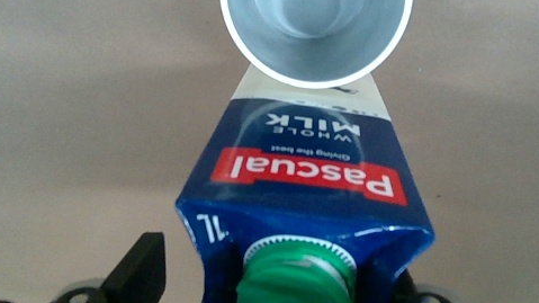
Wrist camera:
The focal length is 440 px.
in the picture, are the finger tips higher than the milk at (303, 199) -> No
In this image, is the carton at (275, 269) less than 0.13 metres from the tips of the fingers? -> Yes
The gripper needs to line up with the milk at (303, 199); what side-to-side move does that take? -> 13 millimetres right
